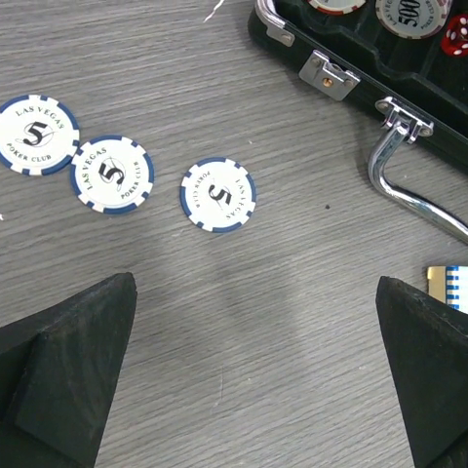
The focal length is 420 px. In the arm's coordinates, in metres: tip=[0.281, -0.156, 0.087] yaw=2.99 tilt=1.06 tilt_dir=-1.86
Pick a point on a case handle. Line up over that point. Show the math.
Case handle: at (407, 127)
Going straight down, the gripper lands at: (220, 293)
Gap right in the picture ≈ 0.091 m
Gap up in the picture ≈ 0.087 m
Picture right, in the arm's axes = (cos(yaw), sin(yaw)) = (cos(2.99), sin(2.99)) = (-0.989, 0.151)
Picture up, in the arm's axes = (-sin(yaw), cos(yaw)) = (-0.151, -0.989)
Move = gap right × picture right + gap up × picture up = 0.091 × (-0.989, 0.151) + 0.087 × (-0.151, -0.989) = (-0.103, -0.072) m
New position = tip + move = (0.281, -0.156) + (-0.103, -0.072) = (0.178, -0.228) m
Length of the move = √((-0.103)² + (-0.072)²) = 0.126 m
Lined up before the move (within 0.02 m)? 0.126 ≥ 0.02, so no
